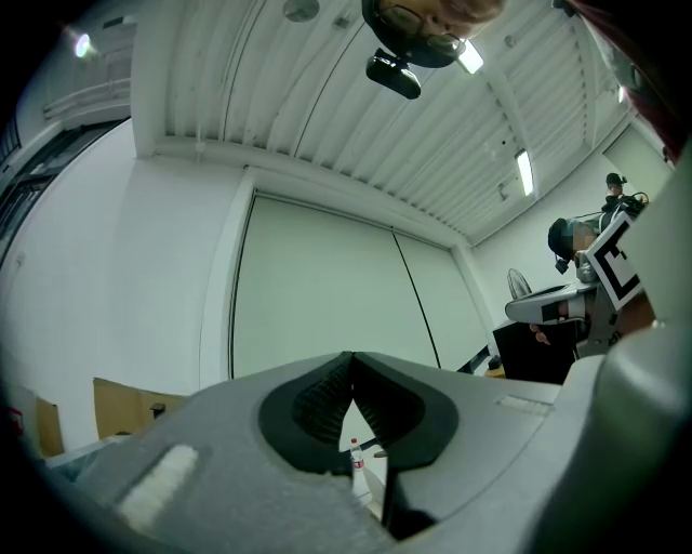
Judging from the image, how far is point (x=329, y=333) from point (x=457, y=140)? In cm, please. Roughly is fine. The distance is about 247 cm.
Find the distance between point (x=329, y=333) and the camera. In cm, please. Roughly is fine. I'd estimate 108 cm.
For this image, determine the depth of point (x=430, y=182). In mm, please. 1912 mm.
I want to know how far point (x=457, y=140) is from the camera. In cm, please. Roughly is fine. 137 cm from the camera.
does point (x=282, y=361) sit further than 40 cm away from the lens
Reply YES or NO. YES
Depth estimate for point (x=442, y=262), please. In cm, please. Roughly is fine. That's 258 cm.
